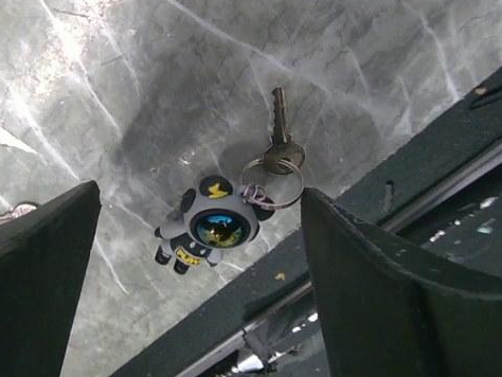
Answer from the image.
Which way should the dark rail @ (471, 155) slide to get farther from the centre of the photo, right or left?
right
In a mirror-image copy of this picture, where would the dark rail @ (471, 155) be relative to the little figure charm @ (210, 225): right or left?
left
